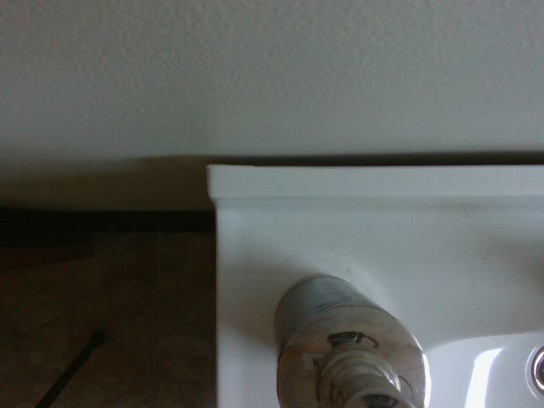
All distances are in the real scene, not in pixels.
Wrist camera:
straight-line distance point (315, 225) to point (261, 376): 0.107 m
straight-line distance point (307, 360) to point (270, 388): 0.148 m
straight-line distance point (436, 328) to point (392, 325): 0.150 m
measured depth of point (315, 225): 0.346 m
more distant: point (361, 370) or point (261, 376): Point (261, 376)
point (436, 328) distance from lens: 0.351 m
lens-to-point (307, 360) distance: 0.210 m
